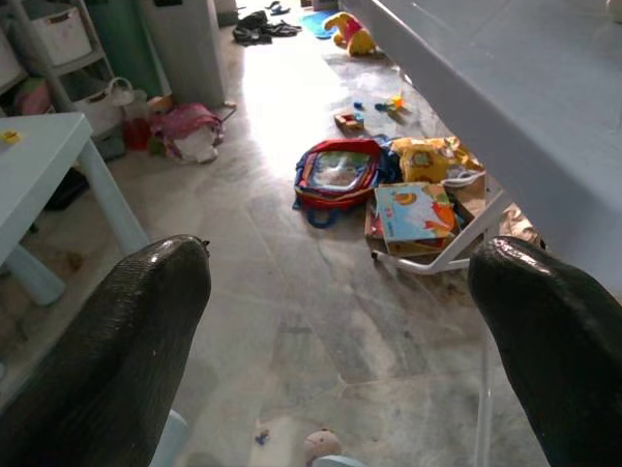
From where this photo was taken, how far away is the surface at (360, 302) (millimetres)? 995 mm
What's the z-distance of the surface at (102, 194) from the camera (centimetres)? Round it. 99 cm
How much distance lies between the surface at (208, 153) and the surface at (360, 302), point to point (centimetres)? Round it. 81 cm
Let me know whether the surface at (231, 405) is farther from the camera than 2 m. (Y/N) N
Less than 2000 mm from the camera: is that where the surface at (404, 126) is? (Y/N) Y
